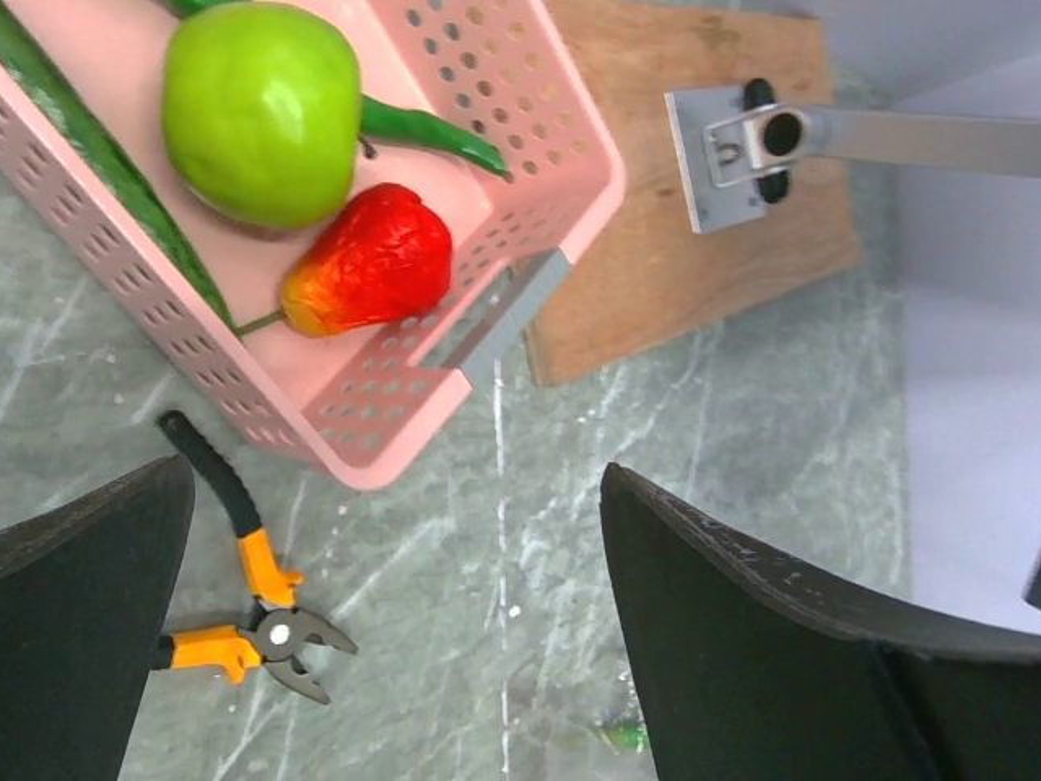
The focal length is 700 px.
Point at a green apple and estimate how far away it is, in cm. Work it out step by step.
Pixel: (261, 69)
Edge pixels: (161, 105), (360, 123)
Span in the image = sqrt((360 - 161)**2 + (123 - 105)**2) = 200 px
Actual span ~ 7.1 cm
Distance = focal length * actual span / span in the image = 700 * 7.1 / 200 = 24.9 cm
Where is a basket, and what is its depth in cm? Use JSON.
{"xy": [342, 402], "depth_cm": 29.5}
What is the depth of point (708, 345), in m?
0.52
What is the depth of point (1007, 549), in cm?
69.5
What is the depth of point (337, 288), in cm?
28.8
